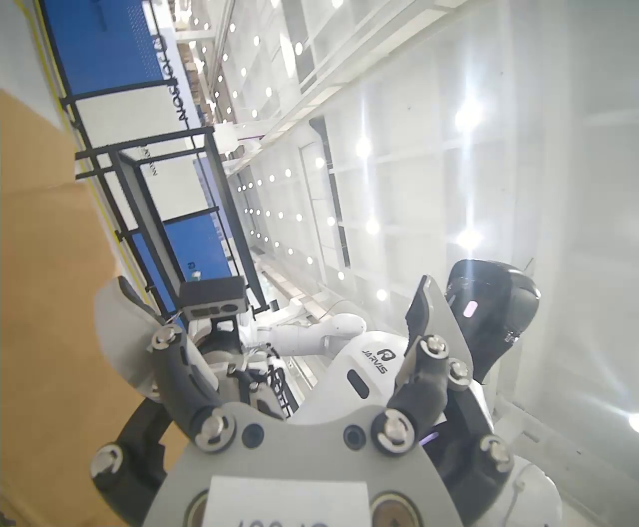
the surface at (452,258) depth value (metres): 4.14
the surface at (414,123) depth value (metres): 3.85
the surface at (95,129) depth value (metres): 2.20
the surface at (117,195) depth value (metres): 2.50
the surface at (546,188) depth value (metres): 2.69
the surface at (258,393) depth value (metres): 0.24
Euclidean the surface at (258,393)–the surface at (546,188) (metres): 3.99
